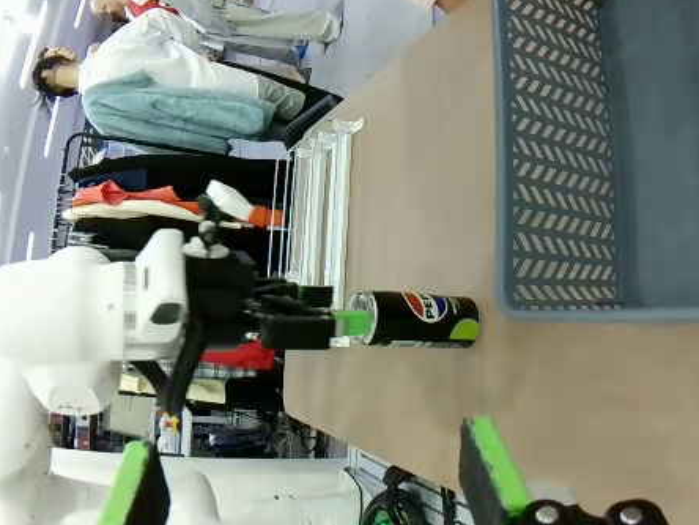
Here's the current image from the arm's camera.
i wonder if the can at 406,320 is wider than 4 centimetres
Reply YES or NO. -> YES.
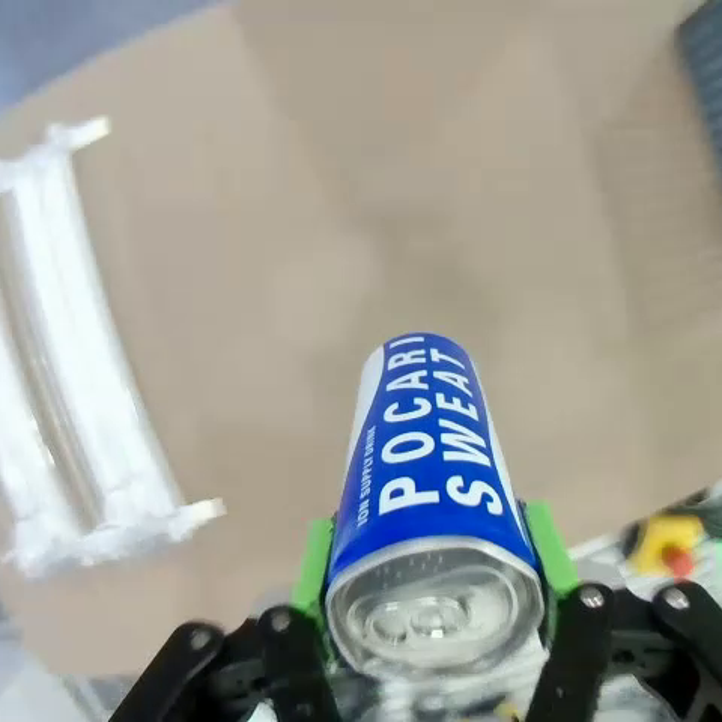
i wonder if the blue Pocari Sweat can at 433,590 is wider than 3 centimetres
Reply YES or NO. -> YES.
